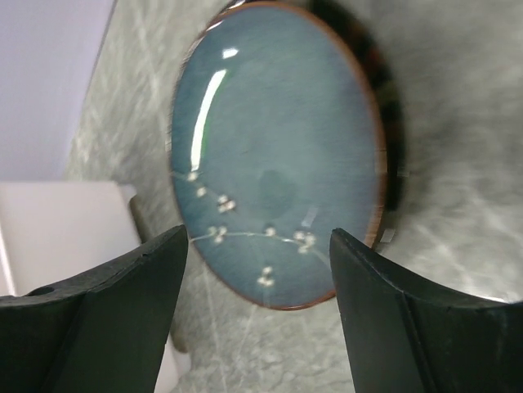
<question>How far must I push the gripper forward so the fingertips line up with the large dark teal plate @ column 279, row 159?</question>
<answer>That'd be 0.08 m.</answer>
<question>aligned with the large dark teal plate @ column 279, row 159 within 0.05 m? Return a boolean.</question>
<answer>true</answer>
